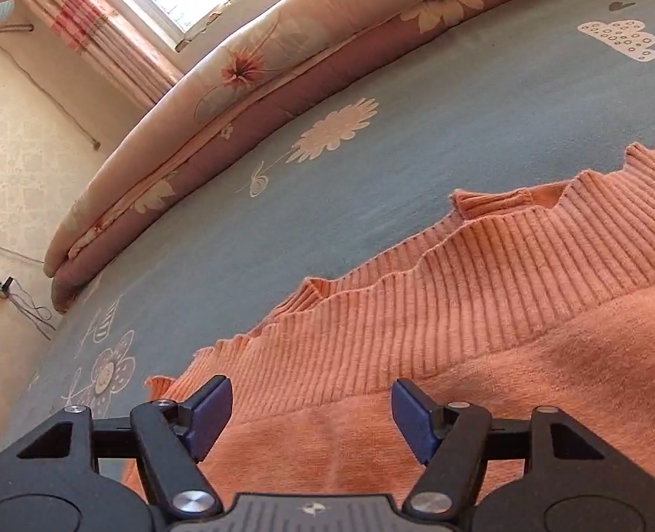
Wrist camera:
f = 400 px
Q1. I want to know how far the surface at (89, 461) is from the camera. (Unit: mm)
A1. 59 mm

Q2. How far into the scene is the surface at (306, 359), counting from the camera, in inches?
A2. 10 in

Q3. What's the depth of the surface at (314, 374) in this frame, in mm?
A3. 227 mm

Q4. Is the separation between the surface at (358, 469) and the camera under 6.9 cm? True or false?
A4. false

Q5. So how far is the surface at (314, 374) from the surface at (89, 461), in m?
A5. 0.17 m

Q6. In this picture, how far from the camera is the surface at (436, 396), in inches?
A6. 7 in

